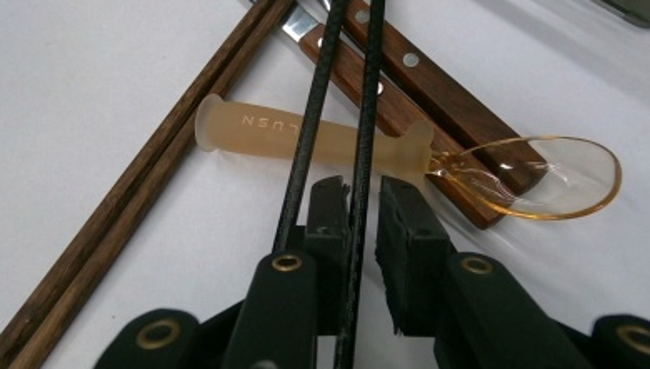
How far does the camera sit from point (422, 309)? Use mm.
~73 mm

What distance is the translucent amber spoon at (405, 154) from the camera at? Use mm.
~96 mm

which one is more distant point (40, 186) or the black chopstick at (310, 121)
Point (40, 186)

In this image, which is closer: point (419, 211) or point (460, 187)?
Point (419, 211)

the depth at point (170, 206)? Use mm.
~132 mm

